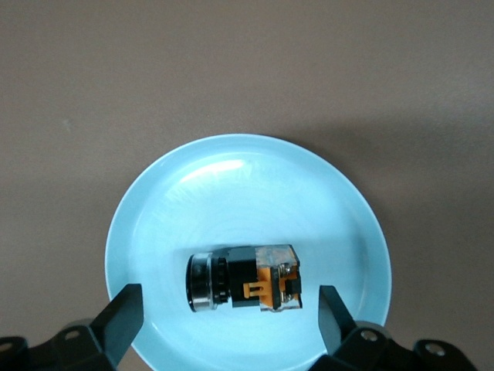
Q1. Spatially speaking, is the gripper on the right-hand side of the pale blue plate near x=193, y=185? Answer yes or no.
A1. Yes

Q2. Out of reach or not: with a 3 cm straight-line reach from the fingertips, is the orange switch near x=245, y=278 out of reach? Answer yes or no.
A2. No

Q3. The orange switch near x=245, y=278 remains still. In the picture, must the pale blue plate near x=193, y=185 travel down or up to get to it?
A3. Down

